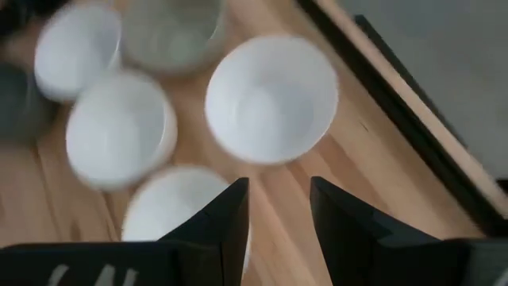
* **the white bowl at (272, 92) depth along approach from the fingertips:** 27.7 cm
